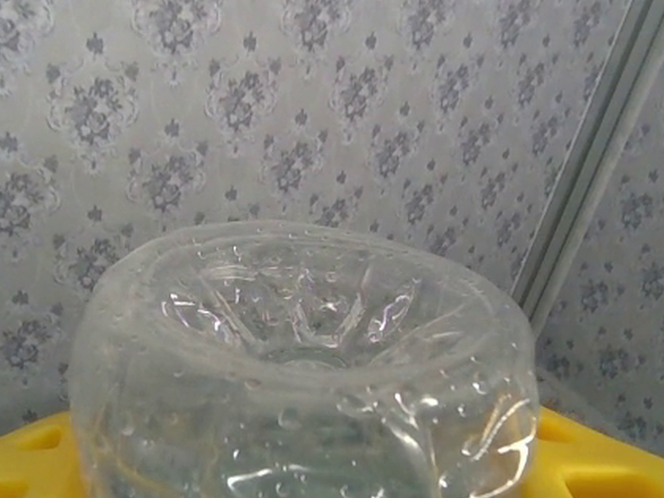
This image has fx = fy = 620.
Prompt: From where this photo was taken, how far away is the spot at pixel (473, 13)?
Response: In this image, the depth of the spot at pixel (473, 13) is roughly 22.5 in.

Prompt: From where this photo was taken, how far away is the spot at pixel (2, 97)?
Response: In this image, the depth of the spot at pixel (2, 97) is roughly 14.6 in.

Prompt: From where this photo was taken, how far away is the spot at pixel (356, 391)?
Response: In this image, the depth of the spot at pixel (356, 391) is roughly 3.0 in.

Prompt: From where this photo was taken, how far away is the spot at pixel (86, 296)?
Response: In this image, the depth of the spot at pixel (86, 296) is roughly 19.3 in.

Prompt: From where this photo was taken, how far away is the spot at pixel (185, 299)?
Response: In this image, the depth of the spot at pixel (185, 299) is roughly 3.9 in.

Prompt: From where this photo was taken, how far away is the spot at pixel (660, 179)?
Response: In this image, the depth of the spot at pixel (660, 179) is roughly 29.3 in.

